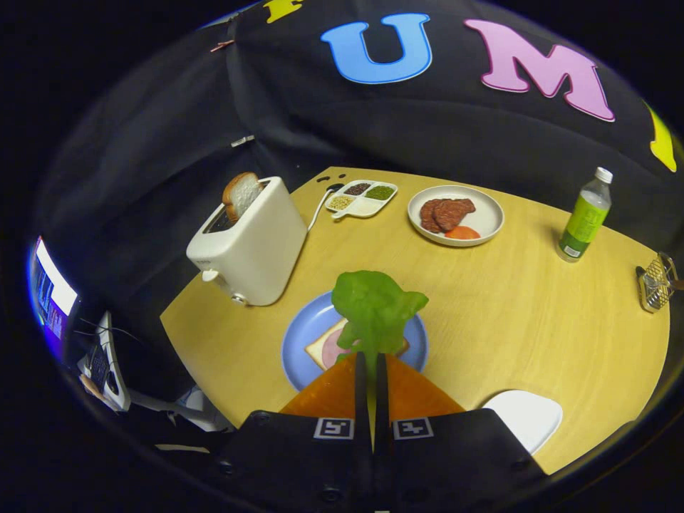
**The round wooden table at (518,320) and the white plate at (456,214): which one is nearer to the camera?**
The round wooden table is in front.

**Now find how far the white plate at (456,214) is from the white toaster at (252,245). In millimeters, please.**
They're about 377 mm apart.

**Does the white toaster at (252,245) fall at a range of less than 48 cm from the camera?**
yep

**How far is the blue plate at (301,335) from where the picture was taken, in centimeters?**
Looks like 31.4 cm.

